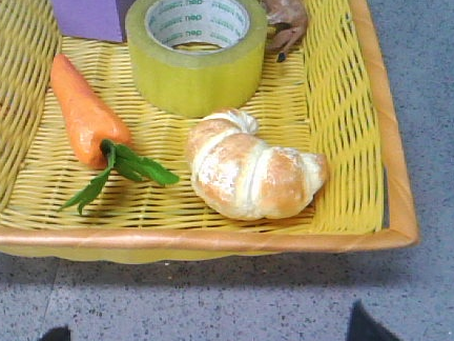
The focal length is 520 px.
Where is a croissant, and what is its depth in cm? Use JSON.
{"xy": [252, 173], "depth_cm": 31.3}
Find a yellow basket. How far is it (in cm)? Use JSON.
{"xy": [143, 237], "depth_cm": 26.6}
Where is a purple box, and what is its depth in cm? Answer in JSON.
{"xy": [91, 2], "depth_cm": 43.3}
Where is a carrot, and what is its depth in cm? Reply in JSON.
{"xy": [84, 109], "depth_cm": 35.9}
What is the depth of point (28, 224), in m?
0.341
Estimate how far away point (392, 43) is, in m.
0.480
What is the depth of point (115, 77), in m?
0.442
